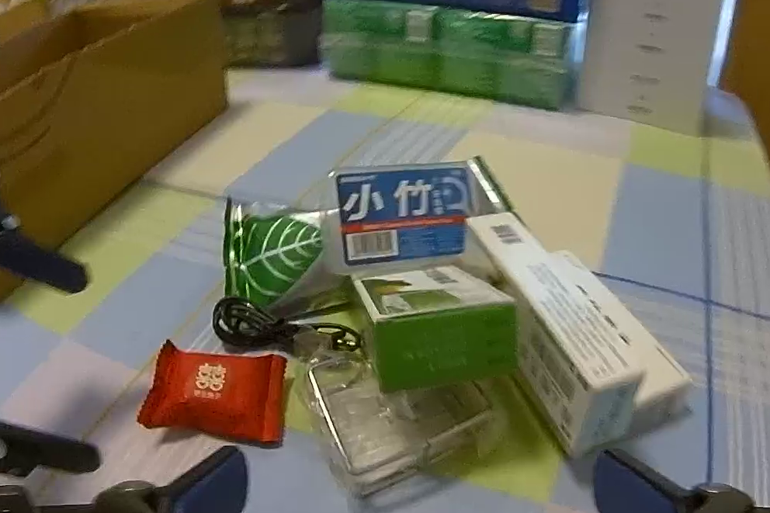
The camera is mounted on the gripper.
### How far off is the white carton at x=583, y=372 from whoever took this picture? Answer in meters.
I'd estimate 0.214 meters.

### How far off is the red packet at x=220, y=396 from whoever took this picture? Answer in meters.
I'd estimate 0.257 meters.

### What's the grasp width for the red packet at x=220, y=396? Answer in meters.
0.038 meters, roughly.

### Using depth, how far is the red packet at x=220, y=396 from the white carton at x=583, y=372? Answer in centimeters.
Straight line: 15.9 centimeters.

